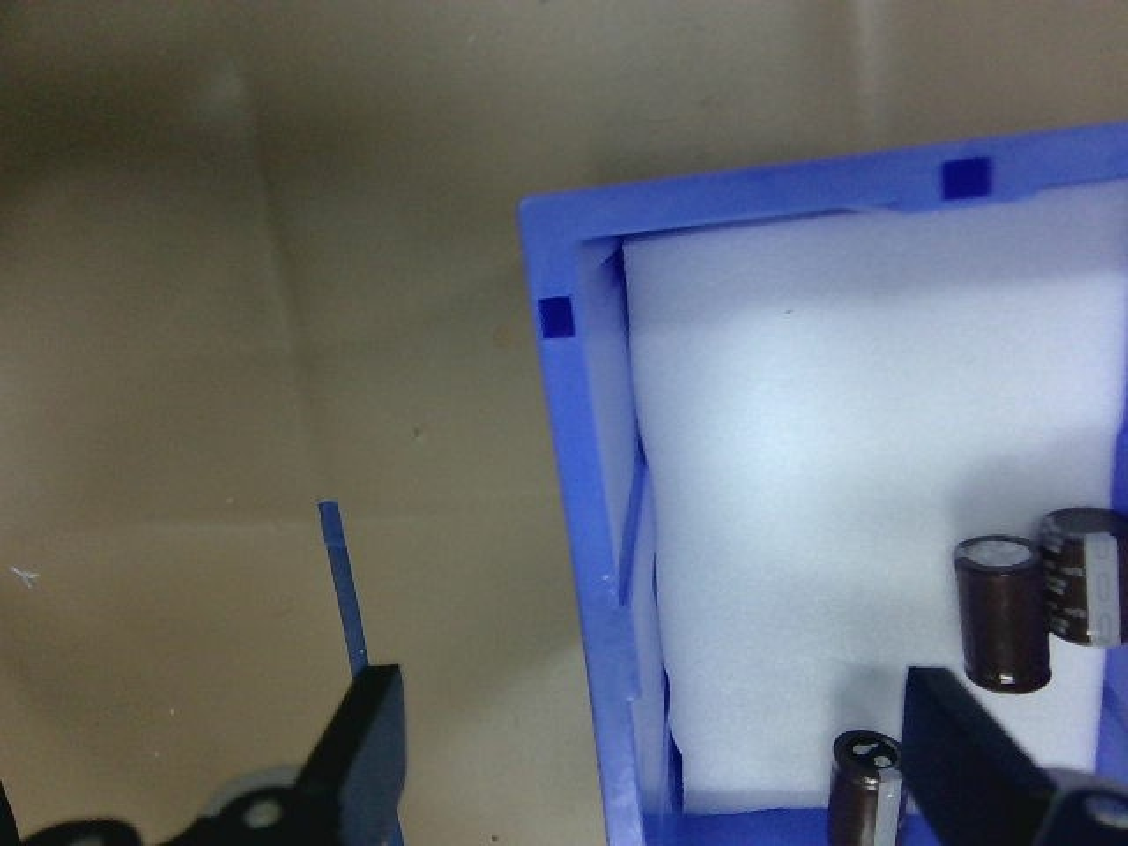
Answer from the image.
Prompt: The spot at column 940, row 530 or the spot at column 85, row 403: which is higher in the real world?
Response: spot at column 940, row 530

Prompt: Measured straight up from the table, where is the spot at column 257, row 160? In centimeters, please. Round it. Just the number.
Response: 0

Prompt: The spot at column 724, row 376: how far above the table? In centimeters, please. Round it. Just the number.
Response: 3

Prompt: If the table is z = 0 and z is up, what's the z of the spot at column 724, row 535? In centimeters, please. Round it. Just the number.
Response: 3

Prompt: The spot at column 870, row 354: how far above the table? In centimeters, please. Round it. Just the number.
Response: 2

